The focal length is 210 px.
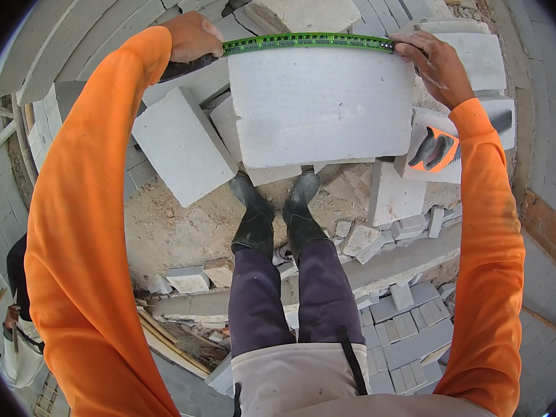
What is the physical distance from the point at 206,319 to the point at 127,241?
0.738 meters

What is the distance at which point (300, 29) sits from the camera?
1.080ft

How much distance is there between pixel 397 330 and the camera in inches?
47.20

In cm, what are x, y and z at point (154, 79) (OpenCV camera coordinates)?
(-13.0, -13.5, 16.6)

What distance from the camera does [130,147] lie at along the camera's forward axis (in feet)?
2.001

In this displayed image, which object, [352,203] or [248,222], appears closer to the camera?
[248,222]

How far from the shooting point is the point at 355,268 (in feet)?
3.887

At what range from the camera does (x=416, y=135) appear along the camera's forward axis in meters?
0.431

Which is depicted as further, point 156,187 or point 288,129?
point 156,187

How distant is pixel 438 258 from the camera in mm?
1030

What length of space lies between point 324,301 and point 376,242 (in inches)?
30.78

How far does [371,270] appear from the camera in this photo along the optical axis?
3.676 feet

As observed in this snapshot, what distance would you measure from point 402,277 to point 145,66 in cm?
136.6

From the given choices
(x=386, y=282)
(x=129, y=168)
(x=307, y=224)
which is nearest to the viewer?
(x=129, y=168)

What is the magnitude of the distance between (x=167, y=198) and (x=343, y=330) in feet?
3.372

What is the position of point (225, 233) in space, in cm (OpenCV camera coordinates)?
(-28.3, 13.6, 112.4)

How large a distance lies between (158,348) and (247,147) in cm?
160.8

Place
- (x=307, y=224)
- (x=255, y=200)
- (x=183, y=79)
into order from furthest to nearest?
(x=255, y=200), (x=307, y=224), (x=183, y=79)

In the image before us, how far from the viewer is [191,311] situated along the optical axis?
47.78 inches

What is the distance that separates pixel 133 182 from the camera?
58.4 cm

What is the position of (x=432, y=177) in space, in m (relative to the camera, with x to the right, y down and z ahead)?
(0.445, -0.095, 0.496)

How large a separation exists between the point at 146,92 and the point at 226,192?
0.625 meters

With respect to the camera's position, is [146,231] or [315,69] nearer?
[315,69]
